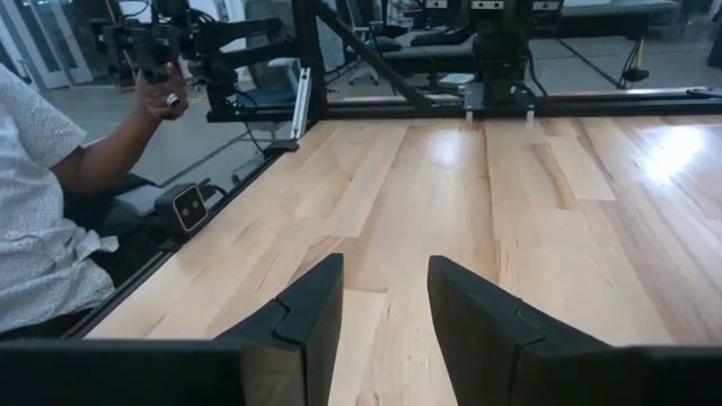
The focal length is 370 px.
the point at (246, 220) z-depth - 44.7 cm
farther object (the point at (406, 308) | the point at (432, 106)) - the point at (432, 106)
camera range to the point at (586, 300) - 28.7 cm
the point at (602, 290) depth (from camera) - 29.5 cm
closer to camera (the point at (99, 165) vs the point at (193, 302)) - the point at (193, 302)
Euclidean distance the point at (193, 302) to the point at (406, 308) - 19.0 cm
